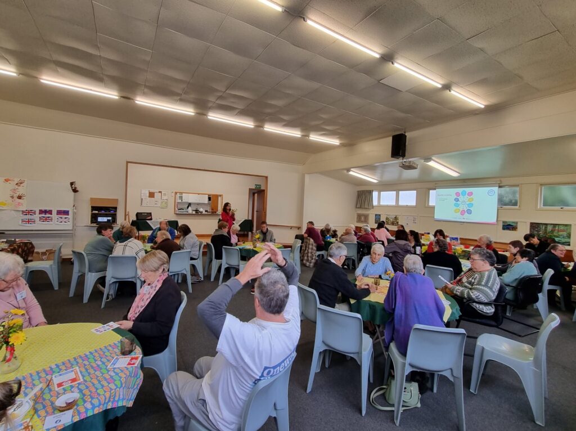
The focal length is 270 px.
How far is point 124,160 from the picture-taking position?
7418mm

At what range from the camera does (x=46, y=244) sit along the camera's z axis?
665cm

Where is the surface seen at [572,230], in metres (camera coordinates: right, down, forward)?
(6.59, 0.35, 6.22)

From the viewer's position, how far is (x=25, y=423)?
1.05 m

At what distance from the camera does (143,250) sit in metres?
4.20

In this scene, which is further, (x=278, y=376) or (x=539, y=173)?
(x=539, y=173)

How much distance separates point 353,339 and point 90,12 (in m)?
4.34

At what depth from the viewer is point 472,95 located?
4.55 meters

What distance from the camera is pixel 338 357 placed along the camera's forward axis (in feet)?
9.86

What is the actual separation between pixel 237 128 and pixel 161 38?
3.81m

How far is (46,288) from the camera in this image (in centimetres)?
484

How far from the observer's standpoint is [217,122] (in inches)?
268

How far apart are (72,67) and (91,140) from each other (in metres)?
3.19

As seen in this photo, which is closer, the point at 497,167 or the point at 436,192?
the point at 497,167

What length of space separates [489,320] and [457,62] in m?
3.30

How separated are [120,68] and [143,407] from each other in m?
4.60

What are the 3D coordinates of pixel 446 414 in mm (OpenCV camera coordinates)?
(1280, 1612, 2170)

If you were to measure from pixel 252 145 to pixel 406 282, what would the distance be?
24.7ft

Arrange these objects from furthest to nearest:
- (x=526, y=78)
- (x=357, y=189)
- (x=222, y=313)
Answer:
(x=357, y=189)
(x=526, y=78)
(x=222, y=313)

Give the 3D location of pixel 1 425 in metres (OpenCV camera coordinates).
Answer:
(-0.93, 0.68, 0.87)

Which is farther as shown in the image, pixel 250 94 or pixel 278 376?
pixel 250 94

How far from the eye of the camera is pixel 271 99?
5164 mm

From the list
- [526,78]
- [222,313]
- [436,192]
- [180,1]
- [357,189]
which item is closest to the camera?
[222,313]
